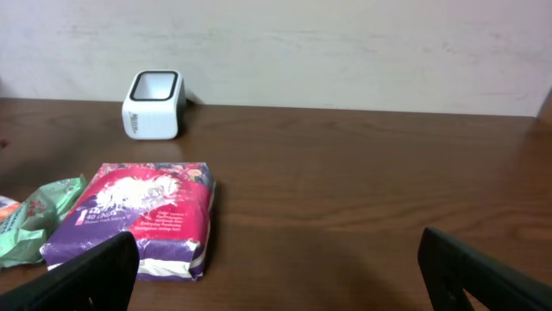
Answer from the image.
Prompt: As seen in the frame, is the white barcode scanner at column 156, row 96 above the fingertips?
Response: Yes.

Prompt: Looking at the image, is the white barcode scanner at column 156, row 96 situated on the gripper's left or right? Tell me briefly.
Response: Left, judging by the image.

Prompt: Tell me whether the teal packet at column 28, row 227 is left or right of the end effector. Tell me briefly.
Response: Should be left.

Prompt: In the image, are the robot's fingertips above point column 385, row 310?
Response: Yes.

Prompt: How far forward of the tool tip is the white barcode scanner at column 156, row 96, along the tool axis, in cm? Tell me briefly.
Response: 39.6 centimetres along the approach axis.

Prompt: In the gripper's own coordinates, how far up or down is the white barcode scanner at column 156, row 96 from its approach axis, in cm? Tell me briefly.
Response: You'd move 3.6 centimetres down.

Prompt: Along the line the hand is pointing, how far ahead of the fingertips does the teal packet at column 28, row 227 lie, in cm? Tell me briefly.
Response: Estimated 12.7 centimetres.

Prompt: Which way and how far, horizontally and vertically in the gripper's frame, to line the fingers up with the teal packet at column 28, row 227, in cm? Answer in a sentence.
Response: It's 22.3 centimetres left and 9.3 centimetres down in the gripper's frame.

